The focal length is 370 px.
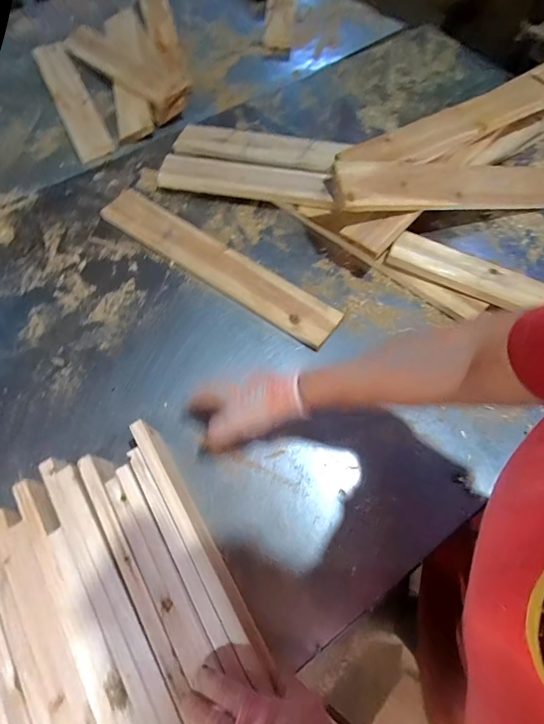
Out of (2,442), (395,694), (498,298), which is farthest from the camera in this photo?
(395,694)

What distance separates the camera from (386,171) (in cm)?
66.5

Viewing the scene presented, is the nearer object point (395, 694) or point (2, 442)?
point (2, 442)

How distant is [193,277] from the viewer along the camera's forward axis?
730mm

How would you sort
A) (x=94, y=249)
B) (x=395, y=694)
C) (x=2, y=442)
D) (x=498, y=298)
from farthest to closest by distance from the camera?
1. (x=395, y=694)
2. (x=94, y=249)
3. (x=498, y=298)
4. (x=2, y=442)

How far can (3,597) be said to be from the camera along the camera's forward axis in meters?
0.440

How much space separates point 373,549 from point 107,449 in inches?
16.99

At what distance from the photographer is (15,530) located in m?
0.470

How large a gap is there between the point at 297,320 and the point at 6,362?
1.745 ft

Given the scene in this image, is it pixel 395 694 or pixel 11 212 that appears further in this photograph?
pixel 395 694

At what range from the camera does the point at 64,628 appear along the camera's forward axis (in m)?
0.426

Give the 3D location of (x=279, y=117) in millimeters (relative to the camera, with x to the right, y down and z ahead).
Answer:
(19, -655, 996)

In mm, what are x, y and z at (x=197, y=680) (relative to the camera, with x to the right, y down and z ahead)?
(-78, 335, 390)

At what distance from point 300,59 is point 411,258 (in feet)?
2.767

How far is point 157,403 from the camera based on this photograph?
624mm

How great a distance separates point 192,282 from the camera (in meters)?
0.724

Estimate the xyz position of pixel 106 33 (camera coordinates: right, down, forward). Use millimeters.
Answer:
(-492, -981, 1107)

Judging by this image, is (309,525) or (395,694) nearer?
(309,525)

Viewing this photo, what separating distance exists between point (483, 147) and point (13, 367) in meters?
1.058

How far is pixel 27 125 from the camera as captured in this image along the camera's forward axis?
98.4cm

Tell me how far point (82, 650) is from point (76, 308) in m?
0.539

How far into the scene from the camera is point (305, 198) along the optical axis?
783 millimetres

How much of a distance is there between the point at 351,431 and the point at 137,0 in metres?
1.547
